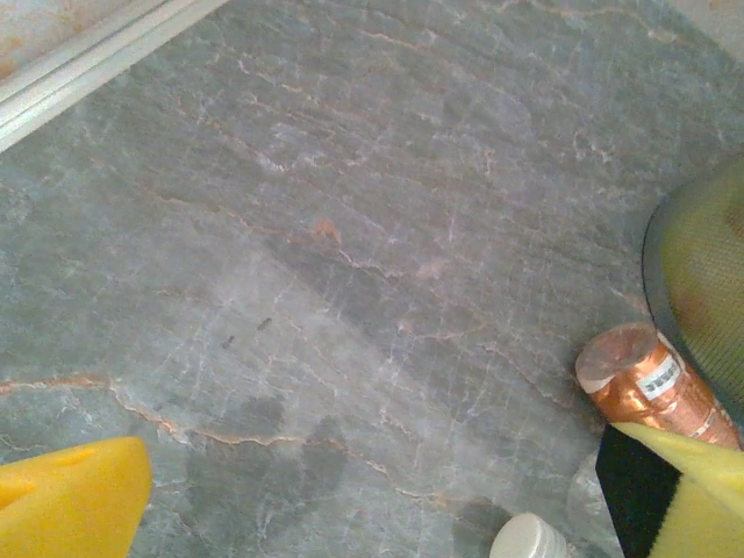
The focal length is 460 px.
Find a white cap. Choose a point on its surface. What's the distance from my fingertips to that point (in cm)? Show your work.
Where the fingertips would meet: at (372, 449), depth ≈ 9.4 cm
White cap: at (529, 538), depth ≈ 23.7 cm
Forward = object depth - fingertip depth = 23.7 - 9.4 = 14.3 cm
Right of the fingertips ≈ 8.4 cm
Down from the fingertips ≈ 10.1 cm
Total distance = √(forward² + right² + down²) = √(14.3² + 8.4² + 10.1²) = 19.4 cm
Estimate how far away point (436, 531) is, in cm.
26.4
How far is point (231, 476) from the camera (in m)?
0.248
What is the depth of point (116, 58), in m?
0.305
